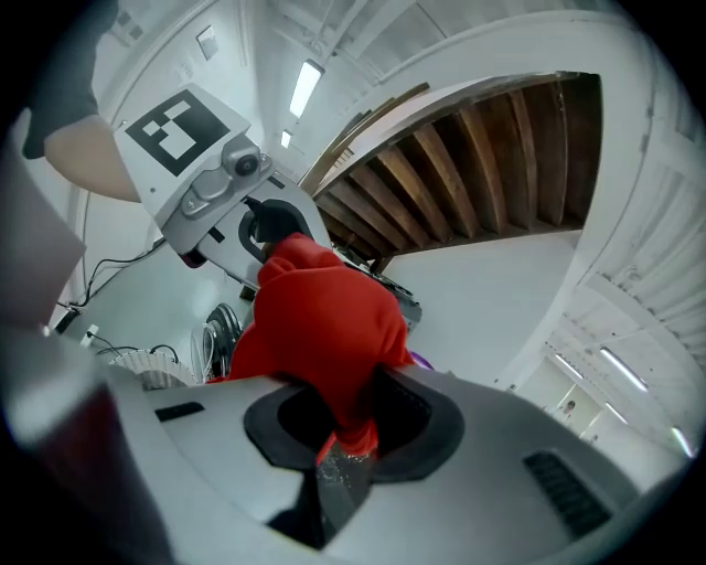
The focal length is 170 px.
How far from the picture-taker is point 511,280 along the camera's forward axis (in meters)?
1.092

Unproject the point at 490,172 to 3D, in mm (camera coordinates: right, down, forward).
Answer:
(844, -680, 785)

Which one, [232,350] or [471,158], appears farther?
[471,158]

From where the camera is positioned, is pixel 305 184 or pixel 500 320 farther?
pixel 305 184

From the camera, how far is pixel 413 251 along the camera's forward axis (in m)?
1.911

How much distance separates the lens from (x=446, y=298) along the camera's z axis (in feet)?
4.825

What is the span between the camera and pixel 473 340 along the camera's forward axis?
46.46 inches

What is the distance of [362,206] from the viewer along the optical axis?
1514mm

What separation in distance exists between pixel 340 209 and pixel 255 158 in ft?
5.606

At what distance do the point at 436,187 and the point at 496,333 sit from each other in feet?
4.073

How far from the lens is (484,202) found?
102.9cm

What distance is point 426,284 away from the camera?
5.483ft

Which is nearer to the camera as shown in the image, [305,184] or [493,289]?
[493,289]

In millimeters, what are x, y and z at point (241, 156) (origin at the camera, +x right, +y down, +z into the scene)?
(-74, -78, 78)

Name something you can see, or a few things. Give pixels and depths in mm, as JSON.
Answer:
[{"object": "cloth", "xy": [320, 319], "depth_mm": 87}]

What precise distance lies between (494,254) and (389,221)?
3.531ft

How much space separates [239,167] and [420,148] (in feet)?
3.587

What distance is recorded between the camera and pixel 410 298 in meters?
1.423
